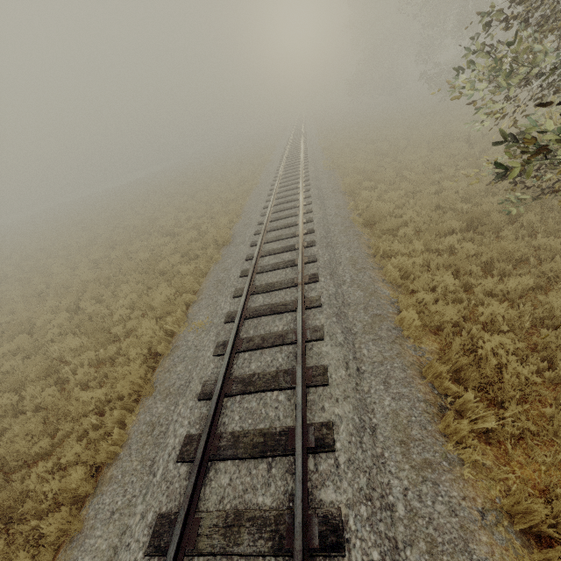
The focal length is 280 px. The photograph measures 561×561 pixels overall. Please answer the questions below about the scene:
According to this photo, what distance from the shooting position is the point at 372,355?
532 cm

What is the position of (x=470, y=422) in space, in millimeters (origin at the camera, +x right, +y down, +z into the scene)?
(2756, 2069, 4074)

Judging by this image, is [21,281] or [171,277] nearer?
[171,277]

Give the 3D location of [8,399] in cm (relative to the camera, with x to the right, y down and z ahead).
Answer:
(-694, 303, 716)

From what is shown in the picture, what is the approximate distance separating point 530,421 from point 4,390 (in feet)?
40.3

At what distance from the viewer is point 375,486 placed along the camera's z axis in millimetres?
3580

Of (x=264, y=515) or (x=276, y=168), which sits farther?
(x=276, y=168)

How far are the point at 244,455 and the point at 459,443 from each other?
307 cm

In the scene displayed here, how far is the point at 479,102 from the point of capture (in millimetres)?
23266

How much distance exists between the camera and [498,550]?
2.98 metres

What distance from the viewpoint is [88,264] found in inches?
599

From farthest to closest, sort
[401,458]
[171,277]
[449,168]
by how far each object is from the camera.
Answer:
[449,168] > [171,277] > [401,458]

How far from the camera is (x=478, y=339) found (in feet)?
17.6

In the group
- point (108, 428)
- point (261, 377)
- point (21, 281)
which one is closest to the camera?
point (261, 377)

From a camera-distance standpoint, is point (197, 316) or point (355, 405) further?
point (197, 316)

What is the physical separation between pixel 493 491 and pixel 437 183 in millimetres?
12010

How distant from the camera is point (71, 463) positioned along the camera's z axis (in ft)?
18.1

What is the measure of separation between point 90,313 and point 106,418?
5423mm

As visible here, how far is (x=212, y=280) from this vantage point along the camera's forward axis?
9.63 metres

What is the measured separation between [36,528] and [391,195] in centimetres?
1343

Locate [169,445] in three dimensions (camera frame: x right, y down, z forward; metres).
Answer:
(-1.89, 2.81, 4.77)
